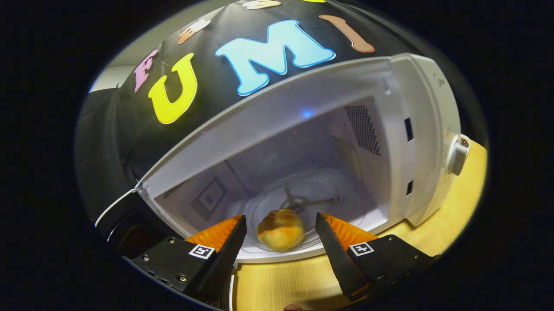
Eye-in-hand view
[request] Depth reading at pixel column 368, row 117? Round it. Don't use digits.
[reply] eleven centimetres
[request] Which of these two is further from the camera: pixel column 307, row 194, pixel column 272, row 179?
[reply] pixel column 272, row 179
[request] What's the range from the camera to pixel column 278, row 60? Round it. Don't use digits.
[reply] thirty-four centimetres
